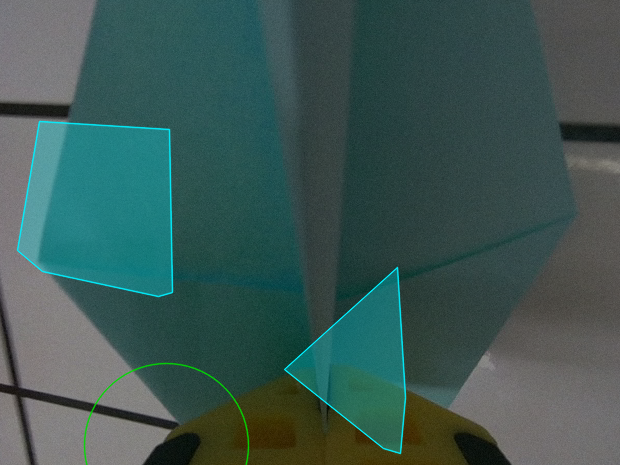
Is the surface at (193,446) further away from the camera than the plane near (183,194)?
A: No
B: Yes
A
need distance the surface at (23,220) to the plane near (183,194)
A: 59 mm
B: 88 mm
A
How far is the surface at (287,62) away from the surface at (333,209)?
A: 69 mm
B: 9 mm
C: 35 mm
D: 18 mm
C
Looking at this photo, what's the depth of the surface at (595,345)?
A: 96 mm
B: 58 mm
A
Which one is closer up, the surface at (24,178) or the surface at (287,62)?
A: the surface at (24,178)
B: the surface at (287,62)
B
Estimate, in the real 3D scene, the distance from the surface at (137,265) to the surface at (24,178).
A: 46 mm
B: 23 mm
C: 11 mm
A
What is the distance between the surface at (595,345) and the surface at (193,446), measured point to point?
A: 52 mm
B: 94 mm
B
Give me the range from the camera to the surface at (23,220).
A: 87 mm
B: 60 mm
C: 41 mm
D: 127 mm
D
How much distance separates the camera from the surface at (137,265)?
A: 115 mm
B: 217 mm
A
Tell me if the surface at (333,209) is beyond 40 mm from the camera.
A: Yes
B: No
A
